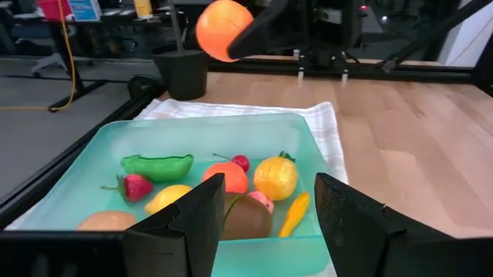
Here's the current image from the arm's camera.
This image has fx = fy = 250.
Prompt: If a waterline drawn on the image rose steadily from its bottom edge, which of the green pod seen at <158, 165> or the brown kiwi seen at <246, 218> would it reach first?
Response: the brown kiwi

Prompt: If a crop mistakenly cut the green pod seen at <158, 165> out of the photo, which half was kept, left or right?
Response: right

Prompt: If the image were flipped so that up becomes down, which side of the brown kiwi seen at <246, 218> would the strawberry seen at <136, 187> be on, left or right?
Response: left

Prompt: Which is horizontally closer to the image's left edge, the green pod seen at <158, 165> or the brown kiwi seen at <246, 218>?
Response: the green pod

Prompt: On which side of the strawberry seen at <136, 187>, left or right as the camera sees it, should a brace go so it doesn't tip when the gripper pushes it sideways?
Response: left

